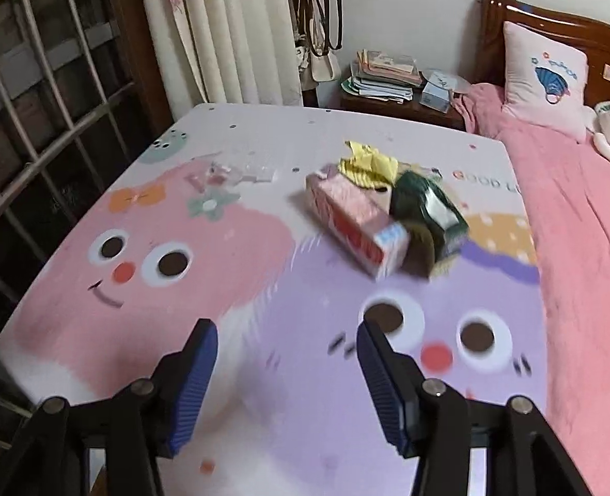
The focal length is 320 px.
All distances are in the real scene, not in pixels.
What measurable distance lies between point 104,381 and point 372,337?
28.9 cm

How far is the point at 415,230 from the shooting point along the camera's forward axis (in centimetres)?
30.4

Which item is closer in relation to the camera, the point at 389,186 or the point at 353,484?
the point at 353,484

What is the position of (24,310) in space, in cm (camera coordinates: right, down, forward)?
(-38.8, 9.0, 30.4)

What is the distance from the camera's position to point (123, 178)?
0.472 meters

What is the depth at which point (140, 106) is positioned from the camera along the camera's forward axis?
2.284 feet

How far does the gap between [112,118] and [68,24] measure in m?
0.276

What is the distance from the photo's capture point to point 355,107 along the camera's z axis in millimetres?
1021

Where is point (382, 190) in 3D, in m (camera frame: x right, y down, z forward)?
(0.104, -0.076, 0.408)

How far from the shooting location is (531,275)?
306 millimetres

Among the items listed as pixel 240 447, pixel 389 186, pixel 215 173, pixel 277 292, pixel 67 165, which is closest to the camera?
pixel 240 447

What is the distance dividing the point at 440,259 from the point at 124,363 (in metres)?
0.330

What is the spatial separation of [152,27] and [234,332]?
649mm

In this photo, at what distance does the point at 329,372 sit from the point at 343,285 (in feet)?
0.306

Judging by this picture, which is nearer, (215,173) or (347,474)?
(347,474)

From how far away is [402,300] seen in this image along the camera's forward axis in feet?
0.993

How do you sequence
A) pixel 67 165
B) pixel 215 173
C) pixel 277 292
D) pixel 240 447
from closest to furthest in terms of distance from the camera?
pixel 240 447 < pixel 277 292 < pixel 215 173 < pixel 67 165

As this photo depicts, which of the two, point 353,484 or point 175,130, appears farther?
point 175,130

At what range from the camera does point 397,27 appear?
101.4 centimetres

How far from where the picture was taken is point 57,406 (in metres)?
0.057

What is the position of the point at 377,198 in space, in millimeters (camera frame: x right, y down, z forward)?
(95, -64, 399)

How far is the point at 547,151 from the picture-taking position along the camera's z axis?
697mm

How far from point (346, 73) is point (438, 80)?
0.417 metres
